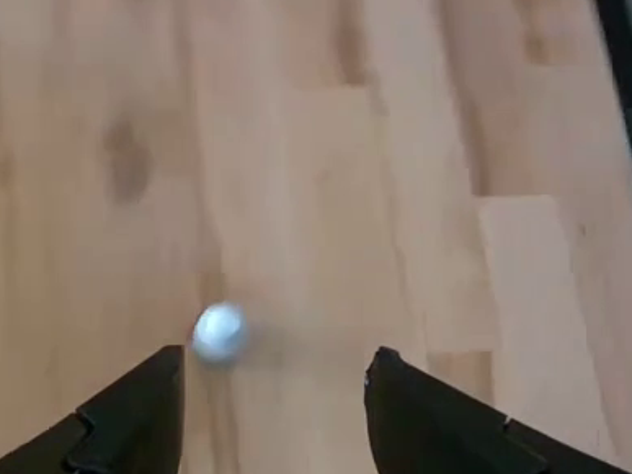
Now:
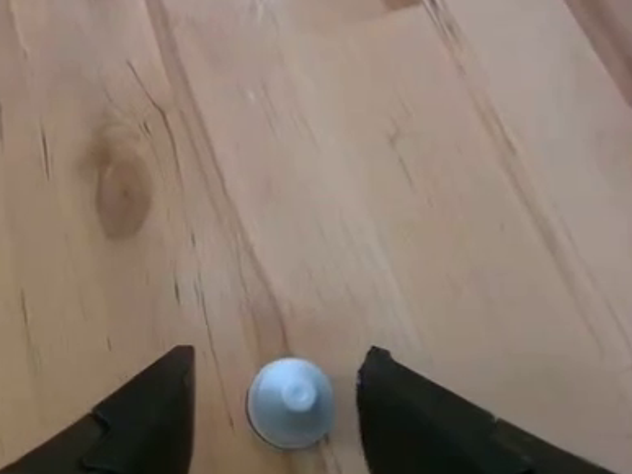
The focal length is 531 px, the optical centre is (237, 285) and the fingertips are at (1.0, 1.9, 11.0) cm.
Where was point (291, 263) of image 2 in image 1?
[237, 246]
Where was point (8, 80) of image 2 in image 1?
[61, 55]
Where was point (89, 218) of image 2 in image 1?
[105, 181]
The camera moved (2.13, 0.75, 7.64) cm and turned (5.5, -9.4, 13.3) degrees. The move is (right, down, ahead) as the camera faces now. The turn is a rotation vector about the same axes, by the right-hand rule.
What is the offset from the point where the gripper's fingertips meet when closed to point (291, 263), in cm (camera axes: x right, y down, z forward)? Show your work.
Match in image 1: (237, 246)
Lens distortion: small
With the camera's turn undone = (237, 246) rotated by (-5.5, 9.4, -13.3) degrees = (321, 287)
Parallax in x = 321 − 291 = 30 px
Pixels from centre = 321 − 237 = 84 px
Depth = (focal length × move right − pixels from centre × move ahead) / parallax = (531 × 2.13 − 84 × 7.64) / 30 = (1131.03 − 641.76) / 30 = 489.27 / 30 = 16.3 cm
Right of the camera = (x − centre x) × depth / focal length = (291 − 237) × 16.3 / 531 = 1.7 cm
Down from the camera = (y − centre y) × depth / focal length = (263 − 285) × 16.3 / 531 = -0.7 cm
Offset = (right, down, depth) − fingertips = (1.7, -0.7, 16.3) − (1.0, 1.9, 11.0) = (0.7, -2.6, 5.3) cm
Is that point where the fingertips would close? no
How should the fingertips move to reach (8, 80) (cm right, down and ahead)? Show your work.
Match in image 1: (61, 55)
Lens distortion: small
With the camera's turn undone = (61, 55) rotated by (-5.5, 9.4, -13.3) degrees = (119, 155)
Parallax in x = 119 − 8 = 111 px
Pixels from centre = 119 − 237 = -118 px
Depth = (focal length × move right − pixels from centre × move ahead) / parallax = (531 × 2.13 − (-118) × 7.64) / 111 = (1131.03 − (-901.52)) / 111 = 2032.55 / 111 = 18.3 cm
Right of the camera = (x − centre x) × depth / focal length = (8 − 237) × 18.3 / 531 = -7.9 cm
Down from the camera = (y − centre y) × depth / focal length = (80 − 285) × 18.3 / 531 = -7.1 cm
Offset = (right, down, depth) − fingertips = (-7.9, -7.1, 18.3) − (1.0, 1.9, 11.0) = (-8.9, -9.0, 7.3) cm
Is that point where the fingertips would close? no
